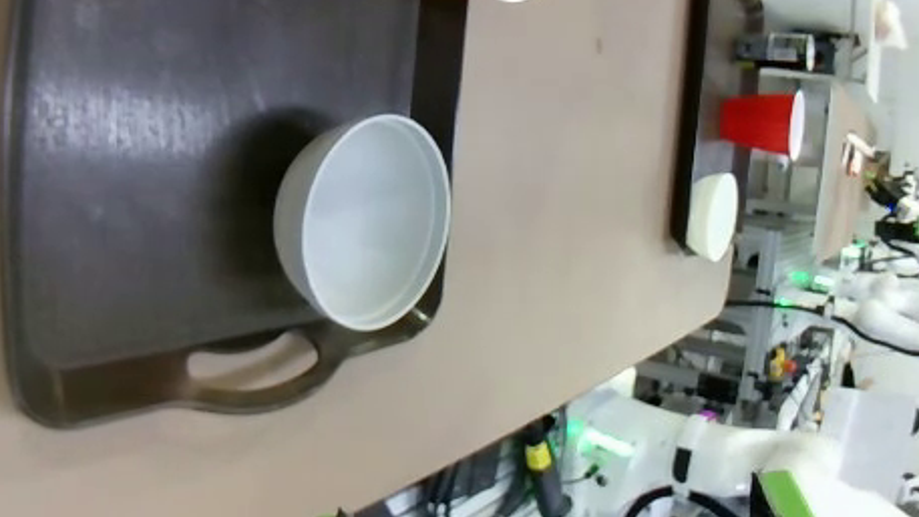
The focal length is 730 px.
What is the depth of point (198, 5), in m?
0.309
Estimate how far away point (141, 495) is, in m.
0.315
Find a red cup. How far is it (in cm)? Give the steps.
Pixel: (765, 123)
Endpoints: (762, 95), (762, 149)
Size in pixels = 149 - 95 = 54 px
True size ≈ 7.6 cm
Depth = focal length * true size / size in pixels = 730 * 7.6 / 54 = 102.7 cm
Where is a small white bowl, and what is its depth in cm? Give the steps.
Pixel: (712, 210)
Endpoints: (708, 258), (717, 176)
Size in pixels = sqrt((717 - 708)^2 + (258 - 176)^2) = 82 px
True size ≈ 10.6 cm
Depth = focal length * true size / size in pixels = 730 * 10.6 / 82 = 94.4 cm
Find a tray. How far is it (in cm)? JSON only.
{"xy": [175, 73], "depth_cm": 30.6}
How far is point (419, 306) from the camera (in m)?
0.466
